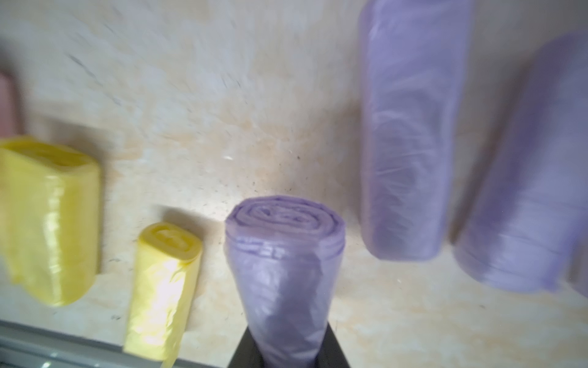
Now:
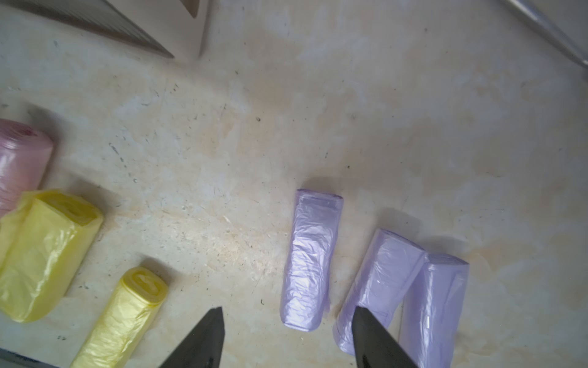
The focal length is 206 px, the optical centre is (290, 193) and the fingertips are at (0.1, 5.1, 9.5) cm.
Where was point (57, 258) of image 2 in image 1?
[56, 223]
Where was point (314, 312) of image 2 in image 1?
[431, 228]
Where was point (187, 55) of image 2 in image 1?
out of view
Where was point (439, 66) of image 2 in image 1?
out of view
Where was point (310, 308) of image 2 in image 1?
[423, 223]
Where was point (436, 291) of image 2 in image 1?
out of view
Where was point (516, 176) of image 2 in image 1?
out of view
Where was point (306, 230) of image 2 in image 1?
[397, 80]
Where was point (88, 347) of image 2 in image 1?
[131, 325]
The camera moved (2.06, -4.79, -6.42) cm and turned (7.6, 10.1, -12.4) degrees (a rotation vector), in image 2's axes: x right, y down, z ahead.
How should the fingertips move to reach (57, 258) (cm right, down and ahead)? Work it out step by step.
In image 1: (56, 223)
Lens distortion: small
Without the rotation = (56, 223) rotated by (-7.6, -10.1, 12.4) degrees = (-59, 192)
Disparity in x = -59 - 57 = -116 px
Pixels from centre = -59 - 290 = -349 px
Depth = (focal length · move right - pixels from centre · move ahead) / disparity = (206 · 2.06 - (-349) · (-6.42)) / (-116) = (424.36 - 2240.58) / (-116) = -1816.22 / (-116) = 15.7 cm
Right of the camera ≈ -17.8 cm
Down from the camera ≈ 4.6 cm
Offset = (right, down, depth) - fingertips = (-17.8, 4.6, 15.7) - (0.1, 5.1, 9.5) = (-17.9, -0.5, 6.2) cm
Would closing now pinch that exact spot? no
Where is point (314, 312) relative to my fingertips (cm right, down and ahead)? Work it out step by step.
In image 1: (431, 228)
Lens distortion: small
Without the rotation = (431, 228) rotated by (-7.6, -10.1, 12.4) degrees = (375, 277)
Disparity in x = 375 - 314 = 61 px
Pixels from centre = 375 - 290 = 85 px
Depth = (focal length · move right - pixels from centre · move ahead) / disparity = (206 · 2.06 - 85 · (-6.42)) / 61 = (424.36 - (-545.7)) / 61 = 970.06 / 61 = 15.9 cm
Right of the camera ≈ 1.9 cm
Down from the camera ≈ 8.5 cm
Offset = (right, down, depth) - fingertips = (1.9, 8.5, 15.9) - (0.1, 5.1, 9.5) = (1.8, 3.4, 6.4) cm
Would closing now pinch that exact spot? no
